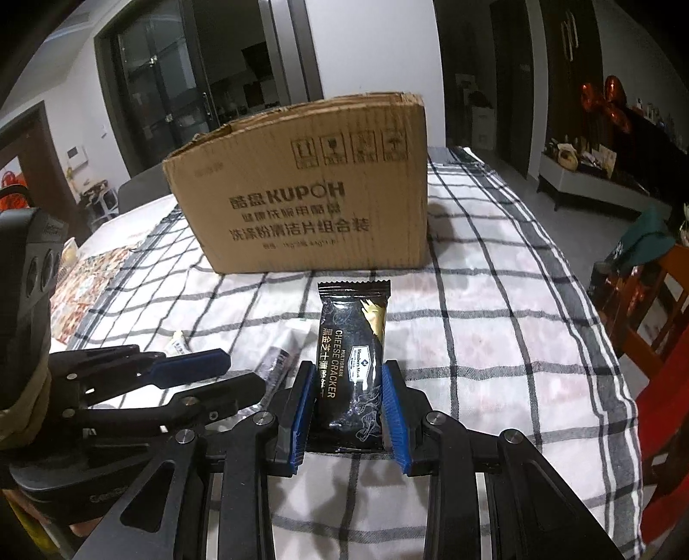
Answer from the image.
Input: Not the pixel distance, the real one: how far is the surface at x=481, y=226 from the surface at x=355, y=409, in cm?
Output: 26.7
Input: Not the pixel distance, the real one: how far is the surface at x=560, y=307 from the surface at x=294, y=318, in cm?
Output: 24.1
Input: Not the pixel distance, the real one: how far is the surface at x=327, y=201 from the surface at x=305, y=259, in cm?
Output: 7.1
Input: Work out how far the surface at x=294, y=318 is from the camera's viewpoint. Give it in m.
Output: 0.224
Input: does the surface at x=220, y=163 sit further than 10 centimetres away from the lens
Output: Yes.
